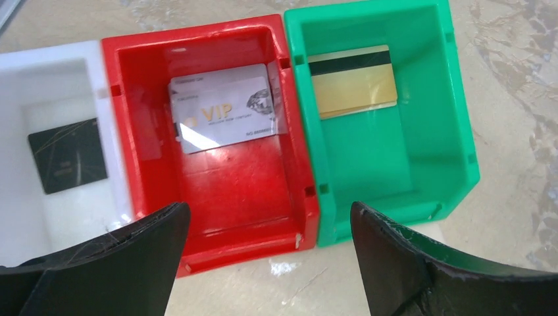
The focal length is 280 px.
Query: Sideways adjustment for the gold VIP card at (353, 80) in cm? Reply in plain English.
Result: The lateral offset of the gold VIP card at (353, 80) from the gripper fingertips is 7.4 centimetres to the right.
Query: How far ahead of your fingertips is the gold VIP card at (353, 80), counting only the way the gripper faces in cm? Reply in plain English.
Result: Looking down the gripper's axis, the fingertips are behind the gold VIP card at (353, 80) by 15.3 centimetres.
